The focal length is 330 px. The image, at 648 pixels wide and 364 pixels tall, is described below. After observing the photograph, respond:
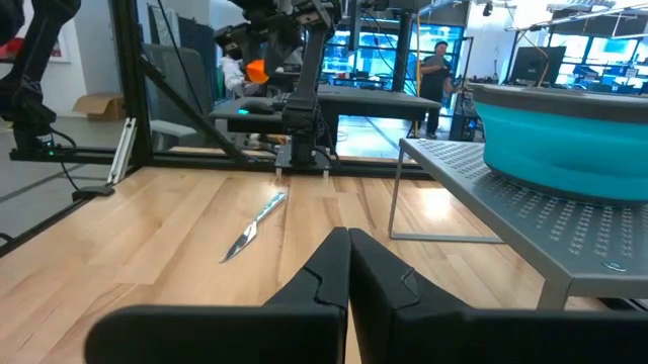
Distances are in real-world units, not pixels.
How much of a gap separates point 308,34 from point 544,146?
585 millimetres

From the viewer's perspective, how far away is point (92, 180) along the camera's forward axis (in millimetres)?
647

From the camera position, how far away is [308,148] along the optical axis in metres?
0.765

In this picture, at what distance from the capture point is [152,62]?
26.81 inches

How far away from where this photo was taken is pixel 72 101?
3.977m

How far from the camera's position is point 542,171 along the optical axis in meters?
0.279

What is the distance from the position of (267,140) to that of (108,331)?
3.579ft

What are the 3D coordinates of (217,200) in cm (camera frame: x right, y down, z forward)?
(-18.9, 3.0, 59.3)

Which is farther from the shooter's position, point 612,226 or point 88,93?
point 88,93

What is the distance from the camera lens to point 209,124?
0.729 m

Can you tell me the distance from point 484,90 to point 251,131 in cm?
90.3

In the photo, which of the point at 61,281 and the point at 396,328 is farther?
the point at 61,281

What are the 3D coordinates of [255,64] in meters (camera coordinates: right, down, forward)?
(-0.100, -0.179, 0.491)

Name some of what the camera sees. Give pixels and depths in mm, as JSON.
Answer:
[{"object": "knife", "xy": [254, 228], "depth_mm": 508}]

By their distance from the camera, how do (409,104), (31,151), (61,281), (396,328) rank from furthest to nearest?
(409,104) > (31,151) > (61,281) > (396,328)

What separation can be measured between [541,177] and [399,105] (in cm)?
86.9

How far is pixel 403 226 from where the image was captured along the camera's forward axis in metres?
0.546

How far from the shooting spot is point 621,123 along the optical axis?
0.758 feet
